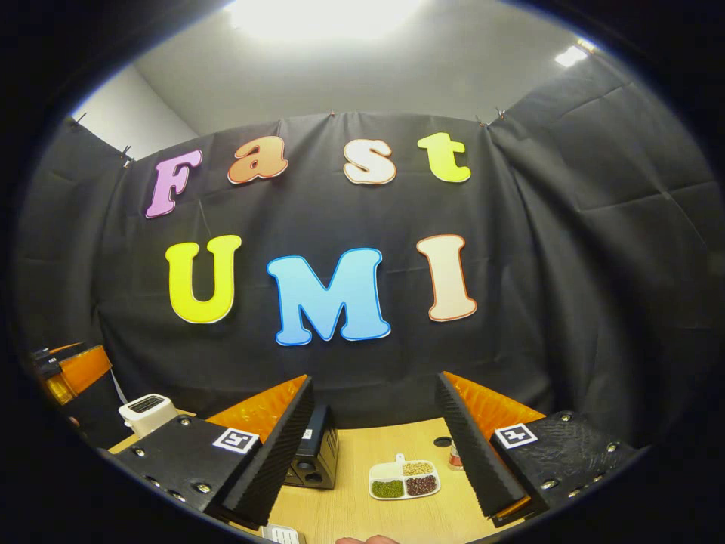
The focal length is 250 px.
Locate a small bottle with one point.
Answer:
(455, 455)

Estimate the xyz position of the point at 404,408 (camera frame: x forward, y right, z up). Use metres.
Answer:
(0.602, 0.121, -0.460)

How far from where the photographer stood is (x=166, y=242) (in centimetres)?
62.3

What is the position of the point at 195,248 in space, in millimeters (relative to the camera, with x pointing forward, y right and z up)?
(628, -533, 86)

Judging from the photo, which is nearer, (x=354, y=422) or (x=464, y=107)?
(x=354, y=422)

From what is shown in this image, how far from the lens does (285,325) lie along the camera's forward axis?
639 millimetres

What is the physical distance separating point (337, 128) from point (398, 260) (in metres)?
0.630

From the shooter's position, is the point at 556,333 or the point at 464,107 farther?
the point at 464,107

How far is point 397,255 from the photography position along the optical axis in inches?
26.55

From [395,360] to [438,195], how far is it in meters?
0.593

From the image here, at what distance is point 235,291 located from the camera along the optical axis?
64.4cm

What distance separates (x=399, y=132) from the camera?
775mm

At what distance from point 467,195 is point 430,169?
0.524 feet

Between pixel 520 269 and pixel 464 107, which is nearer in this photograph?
pixel 520 269

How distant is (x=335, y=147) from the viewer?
73.9 centimetres

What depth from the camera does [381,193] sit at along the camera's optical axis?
0.708 metres

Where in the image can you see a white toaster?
(146, 412)

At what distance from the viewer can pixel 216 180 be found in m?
0.665

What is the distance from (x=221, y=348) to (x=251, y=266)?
0.309m
